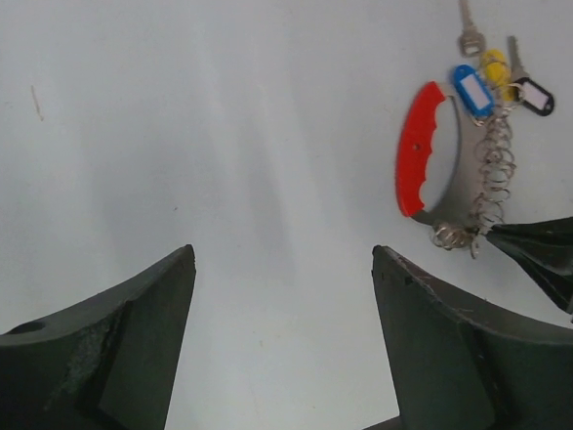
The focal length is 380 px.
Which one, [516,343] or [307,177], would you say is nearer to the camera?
[516,343]

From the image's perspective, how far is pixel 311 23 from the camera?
0.307 meters

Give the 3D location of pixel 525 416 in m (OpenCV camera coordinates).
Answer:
(0.039, 0.032, 0.061)

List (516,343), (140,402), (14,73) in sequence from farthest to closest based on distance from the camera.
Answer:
(14,73)
(140,402)
(516,343)

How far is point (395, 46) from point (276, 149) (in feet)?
0.448

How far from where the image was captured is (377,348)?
1.036 ft

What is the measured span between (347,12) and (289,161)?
0.441ft

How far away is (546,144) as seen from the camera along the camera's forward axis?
34.5 cm

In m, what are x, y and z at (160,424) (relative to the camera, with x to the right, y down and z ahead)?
(-0.038, 0.063, 0.114)

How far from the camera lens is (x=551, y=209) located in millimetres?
346

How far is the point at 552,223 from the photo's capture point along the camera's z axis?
266mm

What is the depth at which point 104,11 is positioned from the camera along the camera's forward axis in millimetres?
279

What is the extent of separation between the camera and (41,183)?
27.0cm

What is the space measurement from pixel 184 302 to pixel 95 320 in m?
0.058

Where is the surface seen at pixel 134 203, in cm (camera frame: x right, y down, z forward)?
(-11.3, -0.8, 28.1)

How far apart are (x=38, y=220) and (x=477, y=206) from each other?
35.1 cm

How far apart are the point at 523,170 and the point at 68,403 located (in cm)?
38.0

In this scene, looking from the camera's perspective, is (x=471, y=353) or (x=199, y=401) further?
(x=199, y=401)

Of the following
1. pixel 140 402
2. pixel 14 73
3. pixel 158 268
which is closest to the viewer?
pixel 140 402

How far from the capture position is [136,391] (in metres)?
0.095

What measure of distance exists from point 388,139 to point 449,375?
0.851 ft

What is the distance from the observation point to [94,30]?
27.8cm

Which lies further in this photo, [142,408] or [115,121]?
[115,121]
